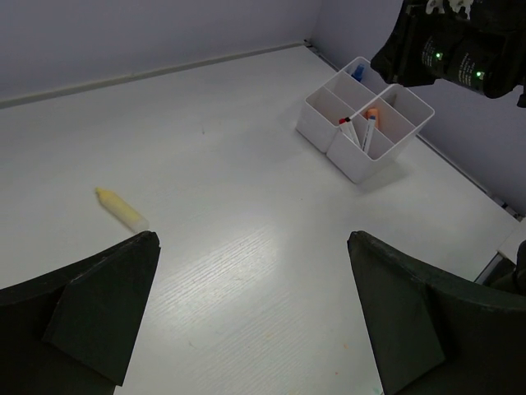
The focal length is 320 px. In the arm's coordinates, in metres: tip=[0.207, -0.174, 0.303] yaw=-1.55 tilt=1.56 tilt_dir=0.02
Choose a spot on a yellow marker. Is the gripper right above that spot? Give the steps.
Yellow marker: at (126, 214)
Spot straight below the gripper: (207, 370)
Offset right in the image ≈ -0.137 m
Offset up in the image ≈ 0.194 m
Image right, in the arm's axes = (cos(yaw), sin(yaw)) = (cos(-1.55), sin(-1.55)) = (0.021, -1.000)
Image up, in the arm's axes = (-sin(yaw), cos(yaw)) = (1.000, 0.021)
Move = offset right × image right + offset up × image up = -0.137 × (0.021, -1.000) + 0.194 × (1.000, 0.021) = (0.191, 0.141) m
New position = tip + move = (0.207, -0.174) + (0.191, 0.141) = (0.398, -0.033) m
Distance to move = √(0.191² + 0.141²) = 0.237 m
Lined up (within 0.02 m)? 0.237 ≥ 0.02, so no
